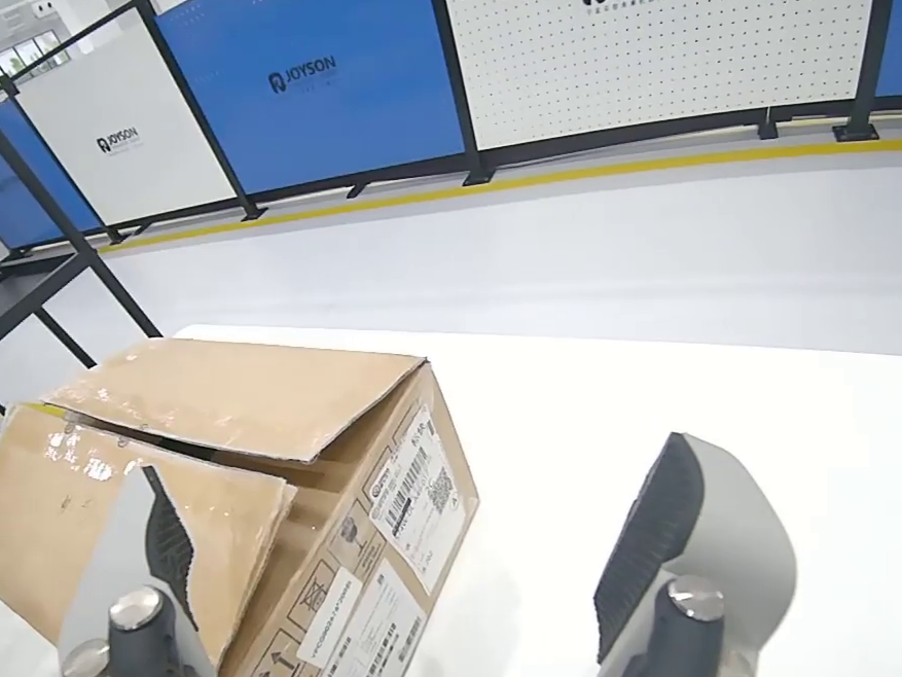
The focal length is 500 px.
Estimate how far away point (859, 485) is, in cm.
34.0
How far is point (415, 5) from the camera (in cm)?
198.9
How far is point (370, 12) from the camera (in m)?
2.063
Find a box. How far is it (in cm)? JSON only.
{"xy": [346, 566], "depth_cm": 27.2}
